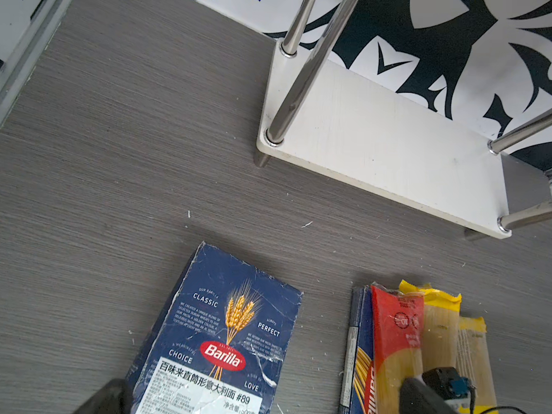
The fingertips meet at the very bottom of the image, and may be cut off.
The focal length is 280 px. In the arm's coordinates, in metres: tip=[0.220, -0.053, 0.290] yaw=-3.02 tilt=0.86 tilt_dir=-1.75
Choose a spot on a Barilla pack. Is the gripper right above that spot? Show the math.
Barilla pack: pixel (202, 376)
Where the gripper would land: (193, 362)
Offset right in the image ≈ 0.010 m
Offset up in the image ≈ -0.012 m
Image right, in the arm's axes = (cos(yaw), sin(yaw)) = (cos(-3.02), sin(-3.02)) = (-0.993, -0.121)
Image up, in the arm's axes = (-sin(yaw), cos(yaw)) = (0.121, -0.993)
Move = offset right * image right + offset up * image up = 0.010 * (-0.993, -0.121) + (-0.012) * (0.121, -0.993) = (-0.011, 0.011) m
Goal = tip + move = (0.220, -0.053) + (-0.011, 0.011) = (0.209, -0.042) m
Length of the move = sqrt((-0.011)^2 + 0.011^2) = 0.016 m
Lined up (within 0.02 m)? 0.016 < 0.02, so yes
